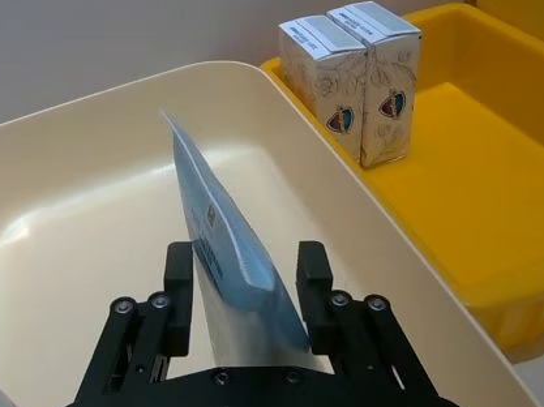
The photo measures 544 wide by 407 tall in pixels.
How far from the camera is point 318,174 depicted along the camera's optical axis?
12.35 inches

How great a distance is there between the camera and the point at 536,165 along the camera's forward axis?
36.9 centimetres

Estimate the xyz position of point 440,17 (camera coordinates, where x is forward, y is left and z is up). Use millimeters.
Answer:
(408, -133, 147)

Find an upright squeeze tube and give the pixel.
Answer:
[218,206]

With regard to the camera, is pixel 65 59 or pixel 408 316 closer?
pixel 408 316

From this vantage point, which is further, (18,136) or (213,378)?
(18,136)

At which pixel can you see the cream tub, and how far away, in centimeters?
(76, 107), 36.4 centimeters

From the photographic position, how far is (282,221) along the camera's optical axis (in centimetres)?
36.0

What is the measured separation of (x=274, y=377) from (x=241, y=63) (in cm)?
28.5

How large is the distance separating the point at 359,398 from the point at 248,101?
29.3 centimetres

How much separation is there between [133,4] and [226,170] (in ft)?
0.465

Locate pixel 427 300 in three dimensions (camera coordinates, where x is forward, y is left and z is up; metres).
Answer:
(0.230, -0.066, -0.041)

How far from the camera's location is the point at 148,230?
1.212 feet

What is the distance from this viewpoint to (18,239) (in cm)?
37.6

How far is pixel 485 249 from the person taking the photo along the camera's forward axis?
0.326 m

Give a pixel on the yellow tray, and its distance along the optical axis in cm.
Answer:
[517,153], 38.0 cm

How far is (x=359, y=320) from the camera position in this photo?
15.5cm

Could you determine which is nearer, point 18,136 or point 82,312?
point 82,312

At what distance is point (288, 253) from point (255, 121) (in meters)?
0.114

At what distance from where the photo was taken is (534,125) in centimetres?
38.0
